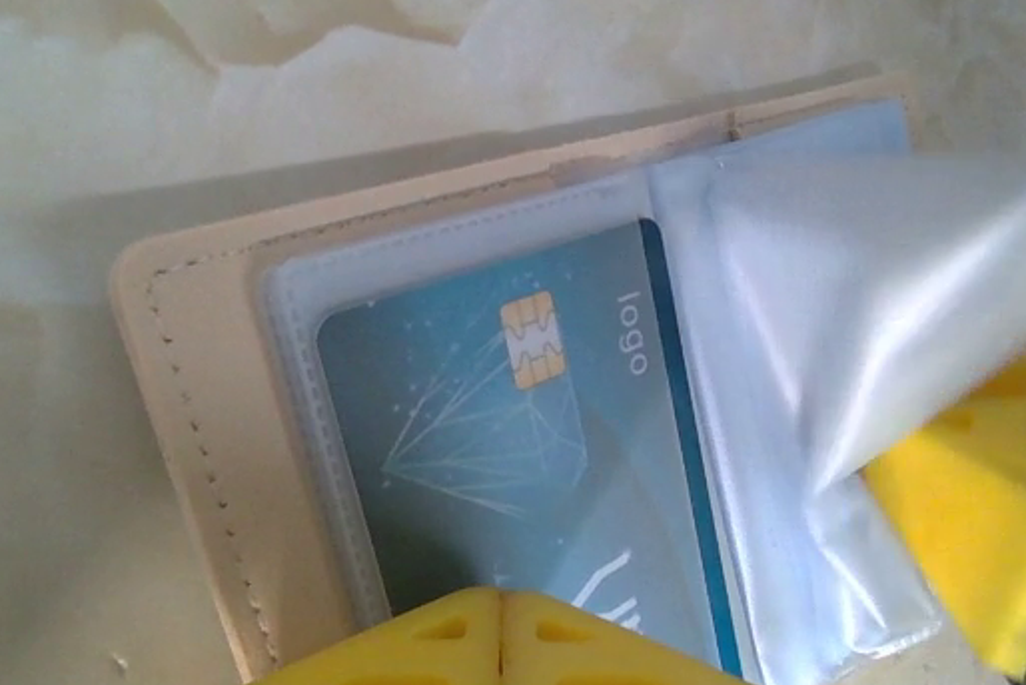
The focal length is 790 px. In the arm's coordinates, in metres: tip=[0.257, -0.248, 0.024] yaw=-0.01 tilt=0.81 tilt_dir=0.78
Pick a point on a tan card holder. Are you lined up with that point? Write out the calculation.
Tan card holder: pixel (186, 380)
Going straight down, the gripper lands at: (445, 611)
Error right in the picture ~ -0.033 m
Error up in the picture ~ 0.030 m
Picture right, in the arm's axes = (cos(yaw), sin(yaw)) = (cos(-0.01), sin(-0.01)) = (1.000, -0.010)
Picture up, in the arm's axes = (-sin(yaw), cos(yaw)) = (0.010, 1.000)
Move = error right * picture right + error up * picture up = -0.033 * (1.000, -0.010) + 0.030 * (0.010, 1.000) = (-0.033, 0.030) m
New position = tip + move = (0.257, -0.248) + (-0.033, 0.030) = (0.224, -0.218) m
Distance to move = sqrt((-0.033)**2 + 0.030**2) = 0.045 m
Lined up (within 0.02 m)? 0.045 >= 0.02, so no
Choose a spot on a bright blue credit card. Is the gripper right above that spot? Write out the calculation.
Bright blue credit card: pixel (508, 440)
Going straight down, the gripper lands at: (445, 611)
Error right in the picture ~ 0.006 m
Error up in the picture ~ 0.023 m
Picture right, in the arm's axes = (cos(yaw), sin(yaw)) = (cos(-0.01), sin(-0.01)) = (1.000, -0.010)
Picture up, in the arm's axes = (-sin(yaw), cos(yaw)) = (0.010, 1.000)
Move = error right * picture right + error up * picture up = 0.006 * (1.000, -0.010) + 0.023 * (0.010, 1.000) = (0.006, 0.023) m
New position = tip + move = (0.257, -0.248) + (0.006, 0.023) = (0.263, -0.225) m
Distance to move = sqrt(0.006**2 + 0.023**2) = 0.024 m
Lined up (within 0.02 m)? 0.024 >= 0.02, so no
